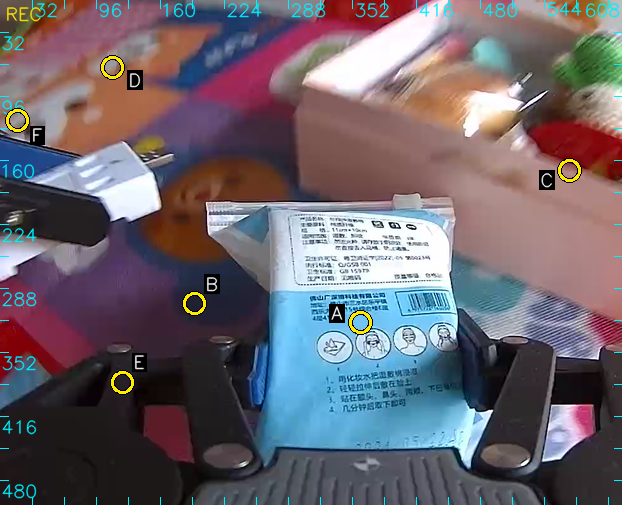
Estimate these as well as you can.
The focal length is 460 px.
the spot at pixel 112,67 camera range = 40.8 cm
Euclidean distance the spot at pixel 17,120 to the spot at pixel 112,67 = 10.8 cm
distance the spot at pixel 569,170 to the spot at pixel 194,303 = 17.3 cm
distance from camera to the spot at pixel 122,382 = 7.7 cm
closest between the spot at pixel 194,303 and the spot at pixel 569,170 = The spot at pixel 569,170
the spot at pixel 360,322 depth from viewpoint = 10.5 cm
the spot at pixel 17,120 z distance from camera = 35.5 cm
